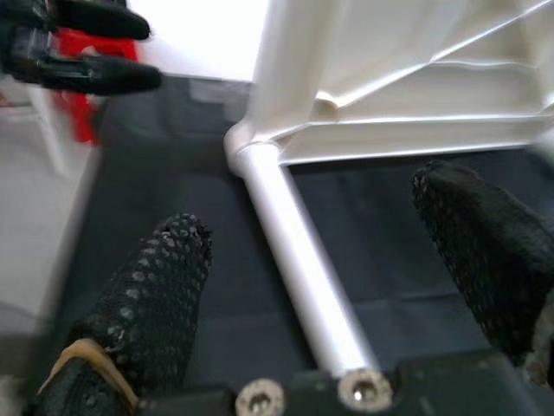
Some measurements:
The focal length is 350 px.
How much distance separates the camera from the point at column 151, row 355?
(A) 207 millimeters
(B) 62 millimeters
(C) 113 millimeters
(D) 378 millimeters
B

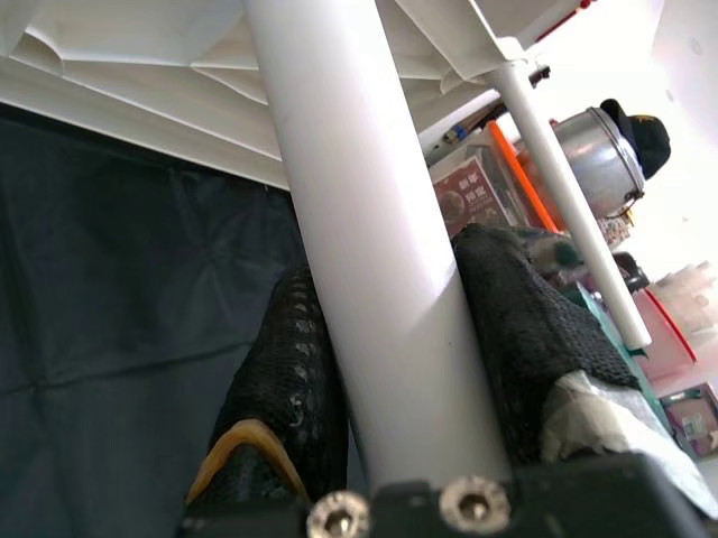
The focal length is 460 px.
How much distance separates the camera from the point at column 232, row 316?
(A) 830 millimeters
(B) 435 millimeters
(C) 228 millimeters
B

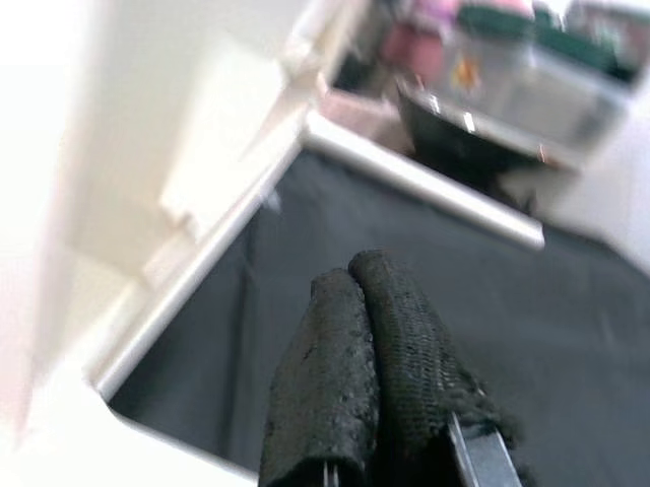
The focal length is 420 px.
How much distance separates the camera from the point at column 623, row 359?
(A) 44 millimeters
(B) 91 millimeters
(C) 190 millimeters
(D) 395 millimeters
D

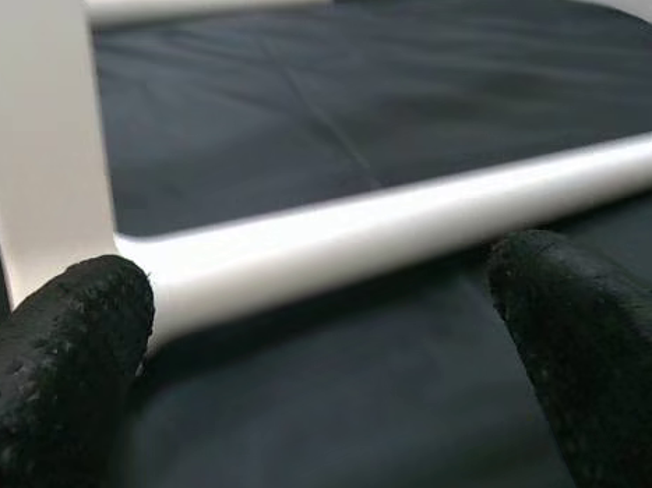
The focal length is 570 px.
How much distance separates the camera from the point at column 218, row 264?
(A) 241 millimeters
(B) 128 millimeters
A

